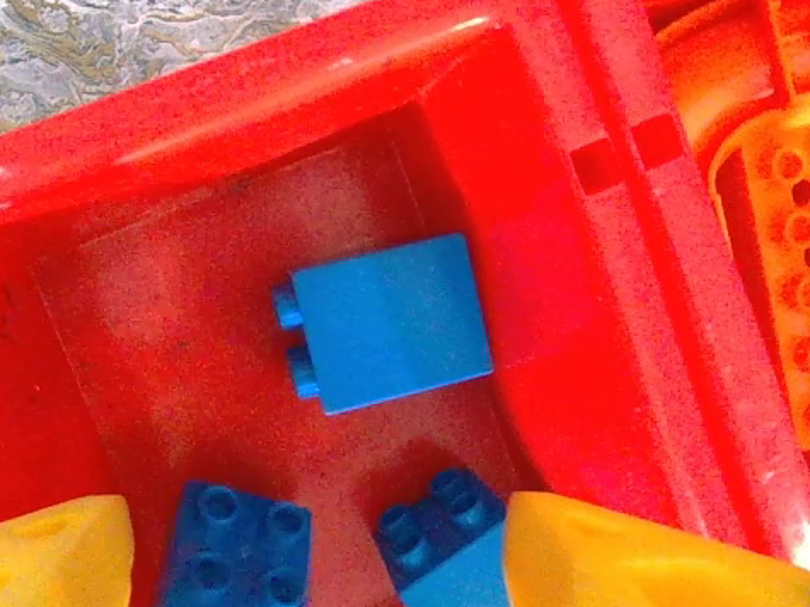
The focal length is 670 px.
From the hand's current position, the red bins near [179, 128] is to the left.
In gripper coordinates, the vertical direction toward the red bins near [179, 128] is up.
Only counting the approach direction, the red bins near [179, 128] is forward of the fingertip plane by 2.5 cm.
